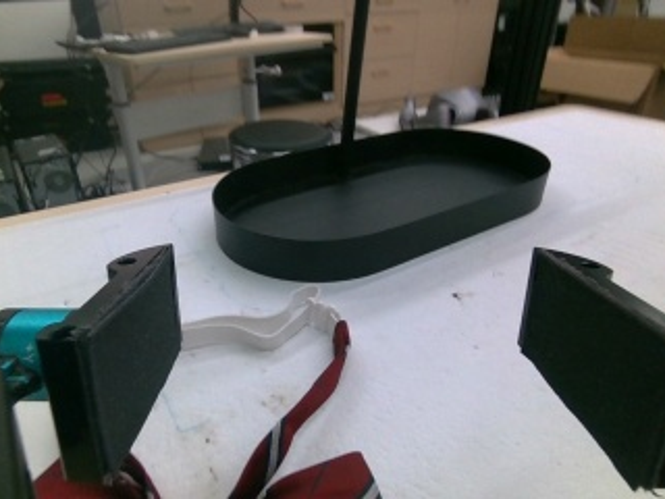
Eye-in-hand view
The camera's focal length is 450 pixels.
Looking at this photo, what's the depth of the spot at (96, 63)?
It's 239.4 centimetres away.
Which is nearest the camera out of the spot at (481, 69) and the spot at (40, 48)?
The spot at (40, 48) is in front.
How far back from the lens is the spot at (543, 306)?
About 9.8 centimetres.
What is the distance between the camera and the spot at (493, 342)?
It's about 24.1 centimetres away.
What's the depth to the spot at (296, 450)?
Roughly 18.1 centimetres from the viewpoint.
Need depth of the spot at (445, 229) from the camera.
It's about 31.8 centimetres away.
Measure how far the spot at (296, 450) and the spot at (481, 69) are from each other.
My estimate is 405.4 centimetres.
